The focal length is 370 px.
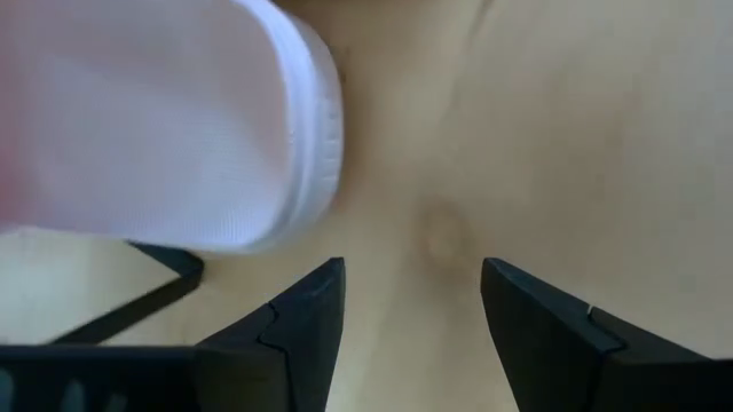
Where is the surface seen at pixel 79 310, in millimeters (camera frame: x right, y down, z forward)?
(-141, 49, 178)

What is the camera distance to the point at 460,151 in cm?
10.3

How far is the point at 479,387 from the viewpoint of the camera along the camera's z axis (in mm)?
120

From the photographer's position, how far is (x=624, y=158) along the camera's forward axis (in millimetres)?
91

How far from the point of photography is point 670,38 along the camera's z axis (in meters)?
0.08

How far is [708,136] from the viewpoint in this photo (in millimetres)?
85

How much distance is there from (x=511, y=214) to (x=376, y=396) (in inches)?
3.18

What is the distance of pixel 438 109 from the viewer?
0.335ft

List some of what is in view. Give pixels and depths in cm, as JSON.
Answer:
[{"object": "table", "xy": [550, 136], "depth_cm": 9.5}]

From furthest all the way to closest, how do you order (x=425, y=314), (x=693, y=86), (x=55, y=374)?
(x=425, y=314) > (x=693, y=86) > (x=55, y=374)

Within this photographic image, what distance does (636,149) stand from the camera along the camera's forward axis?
9.0 cm

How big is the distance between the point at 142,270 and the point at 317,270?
0.347 feet

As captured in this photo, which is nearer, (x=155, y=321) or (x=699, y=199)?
(x=699, y=199)

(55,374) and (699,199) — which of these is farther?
(699,199)

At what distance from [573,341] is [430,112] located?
67 mm

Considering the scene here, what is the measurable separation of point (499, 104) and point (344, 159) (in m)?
0.05

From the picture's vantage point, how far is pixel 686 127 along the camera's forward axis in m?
0.09

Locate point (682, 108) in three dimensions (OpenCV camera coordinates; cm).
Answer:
(7.3, -2.4, 8.5)
